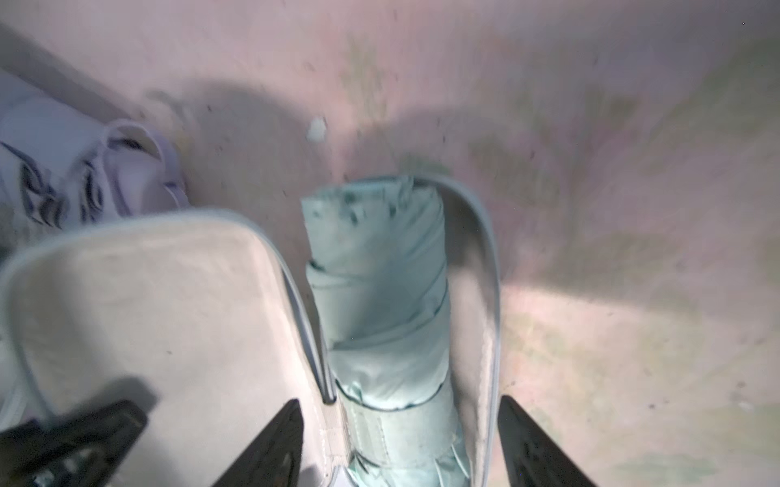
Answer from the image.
The alignment correction needed for the mint umbrella at (380, 286) in the end effector's frame is 0.6 cm left and 3.5 cm up.
Depth-wise, along the approach, the mint umbrella at (380, 286) lies in front of the fingers by 1.9 cm.
